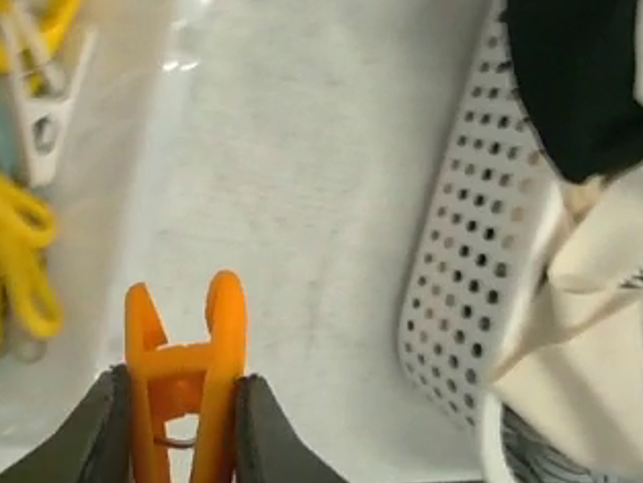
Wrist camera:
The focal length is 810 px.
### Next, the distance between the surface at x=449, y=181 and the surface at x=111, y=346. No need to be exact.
About 0.20 m

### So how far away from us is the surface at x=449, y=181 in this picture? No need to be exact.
About 0.38 m

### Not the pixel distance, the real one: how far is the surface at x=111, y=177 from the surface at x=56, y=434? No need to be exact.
About 0.14 m

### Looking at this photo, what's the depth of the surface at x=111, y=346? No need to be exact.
About 0.23 m

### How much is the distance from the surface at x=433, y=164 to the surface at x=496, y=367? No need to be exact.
About 0.11 m

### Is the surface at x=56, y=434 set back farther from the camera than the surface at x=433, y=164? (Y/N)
N

